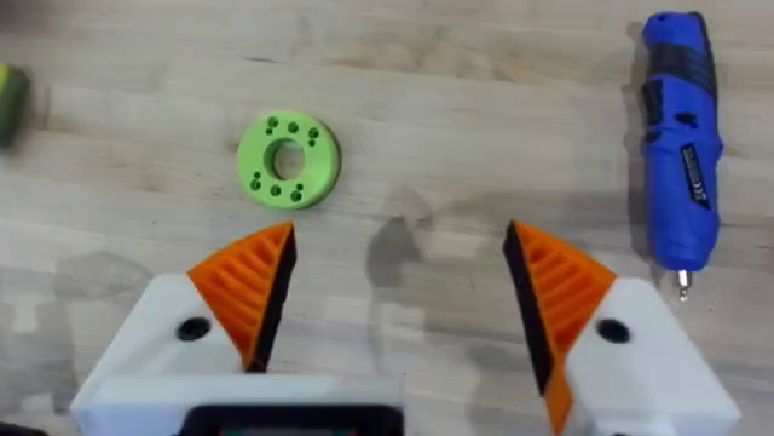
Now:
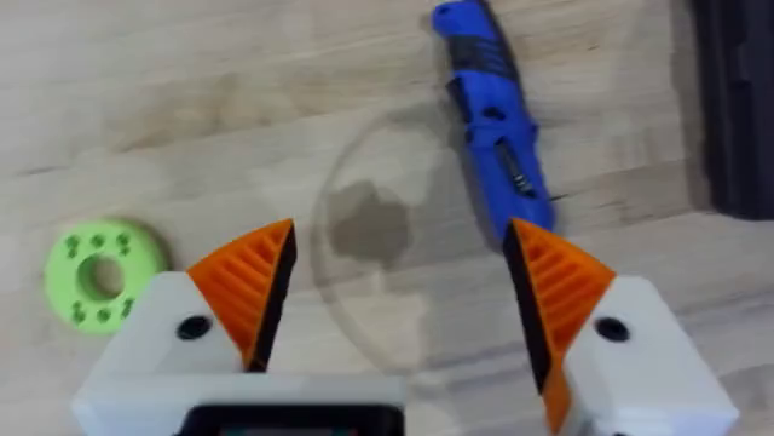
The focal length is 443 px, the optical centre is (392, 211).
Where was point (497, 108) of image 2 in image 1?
[692, 116]
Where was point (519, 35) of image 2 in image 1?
[722, 64]
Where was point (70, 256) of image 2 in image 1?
[267, 132]
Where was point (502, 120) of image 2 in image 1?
[693, 129]
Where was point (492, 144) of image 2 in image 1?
[678, 148]
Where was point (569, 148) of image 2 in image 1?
[741, 181]
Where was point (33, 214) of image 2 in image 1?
[242, 94]
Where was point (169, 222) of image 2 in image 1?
[349, 135]
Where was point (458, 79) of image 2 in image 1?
[659, 81]
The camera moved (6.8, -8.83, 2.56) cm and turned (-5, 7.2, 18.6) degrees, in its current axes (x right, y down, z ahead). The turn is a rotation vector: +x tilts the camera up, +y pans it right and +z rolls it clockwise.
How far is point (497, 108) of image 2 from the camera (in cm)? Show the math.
In image 1: (692, 116)
Lens distortion: small
Without the rotation = (692, 116) rotated by (5, -7.2, -18.6) degrees = (576, 4)
Shift in y = 4 − 108 = -104 px
Pixels from centre = 4 − 211 = -207 px
Depth = (focal length × move down − pixels from centre × move ahead) / shift = (443 × (-8.83) − (-207) × 2.56) / (-104) = (-3911.69 − (-529.92)) / (-104) = -3381.77 / (-104) = 32.5 cm
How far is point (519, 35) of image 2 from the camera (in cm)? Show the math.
In image 1: (722, 64)
Lens distortion: small
Without the rotation = (722, 64) rotated by (5, -7.2, -18.6) degrees = (589, -54)
Shift in y = -54 − 35 = -89 px
Pixels from centre = -54 − 211 = -265 px
Depth = (focal length × move down − pixels from centre × move ahead) / shift = (443 × (-8.83) − (-265) × 2.56) / (-89) = (-3911.69 − (-678.4)) / (-89) = -3233.29 / (-89) = 36.3 cm
